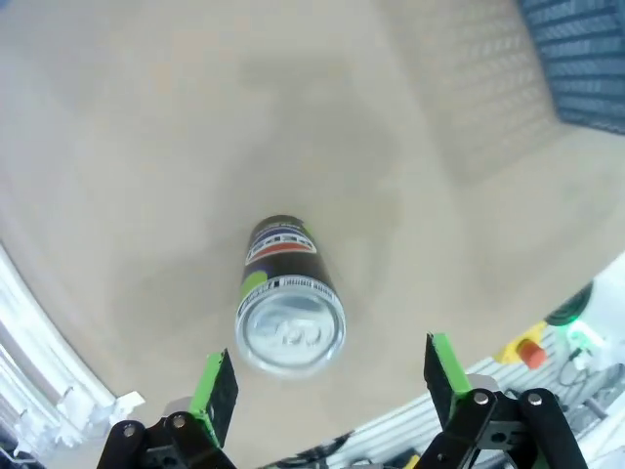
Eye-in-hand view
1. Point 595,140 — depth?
29.7 cm
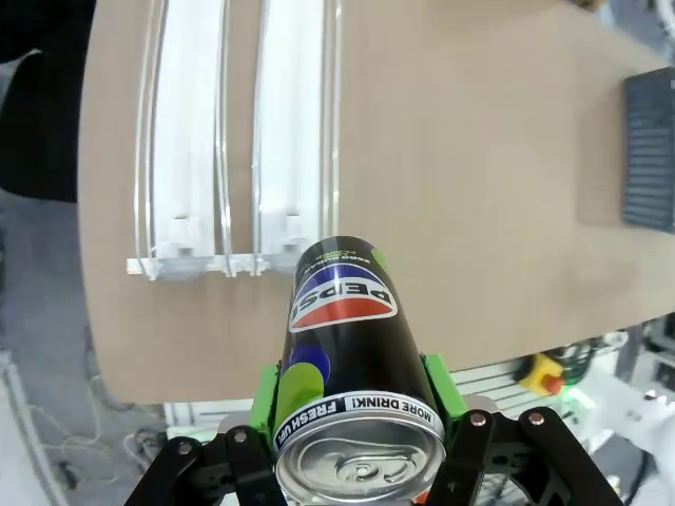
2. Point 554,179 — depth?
50.3 cm
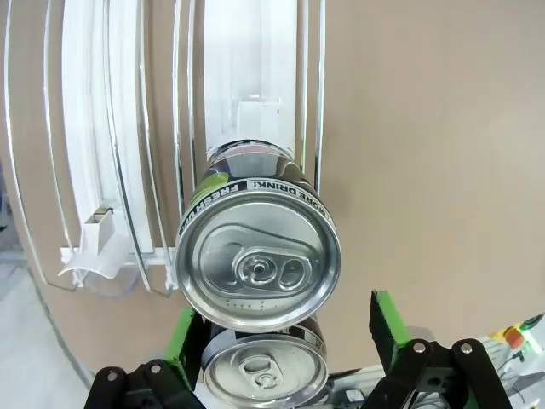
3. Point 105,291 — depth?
26.7 cm
